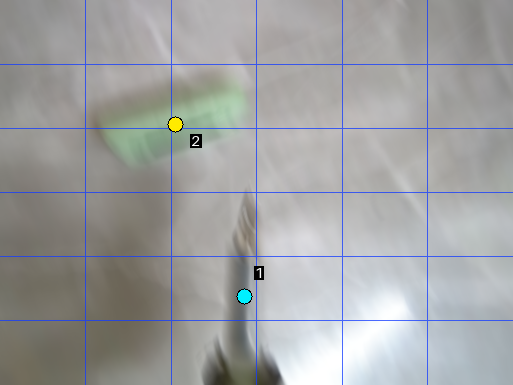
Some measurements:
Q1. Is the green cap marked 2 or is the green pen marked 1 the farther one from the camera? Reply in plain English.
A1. Out of the green cap marked 2 and the green pen marked 1, the one further from the camera is the green cap.

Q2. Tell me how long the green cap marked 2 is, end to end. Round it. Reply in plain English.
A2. The estimate for the length of the green cap marked 2 is 0.06 m.

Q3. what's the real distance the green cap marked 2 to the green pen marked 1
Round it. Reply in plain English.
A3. The straight-line distance between the green cap marked 2 and the green pen marked 1 is 0.07 m.

